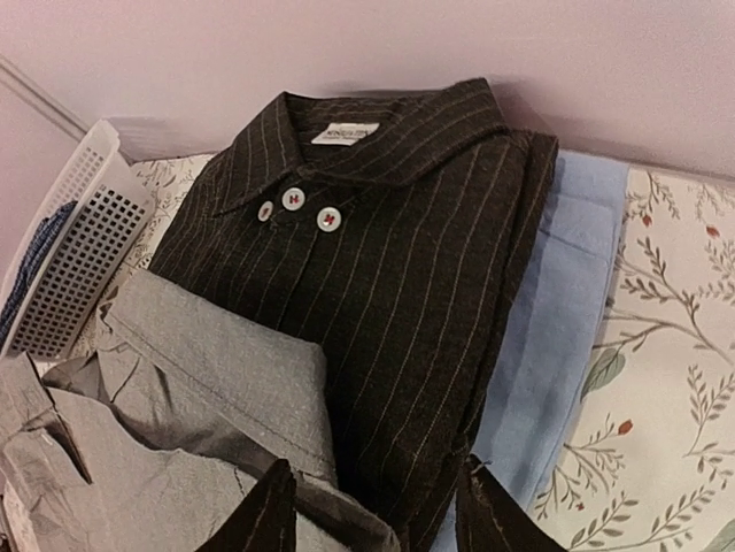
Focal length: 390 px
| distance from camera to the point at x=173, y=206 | 43.5 centimetres |
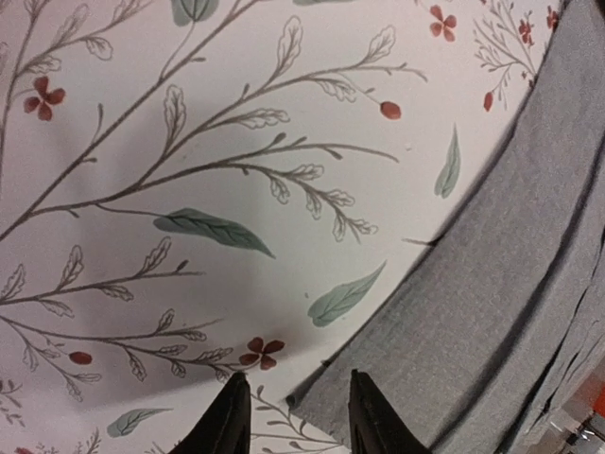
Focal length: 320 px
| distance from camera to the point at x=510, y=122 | 11.4 centimetres |
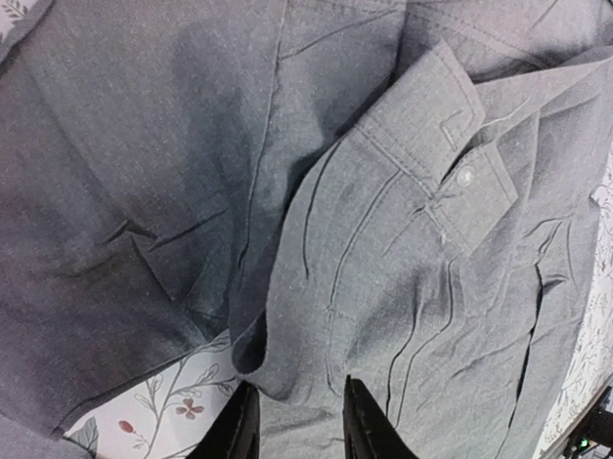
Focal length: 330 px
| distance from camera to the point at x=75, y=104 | 10.7 centimetres |
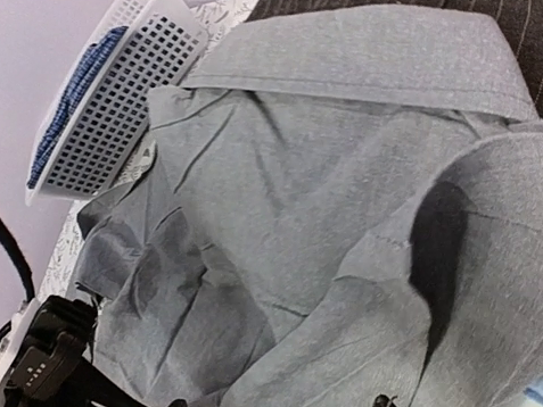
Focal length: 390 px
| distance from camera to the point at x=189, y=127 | 20.2 centimetres |
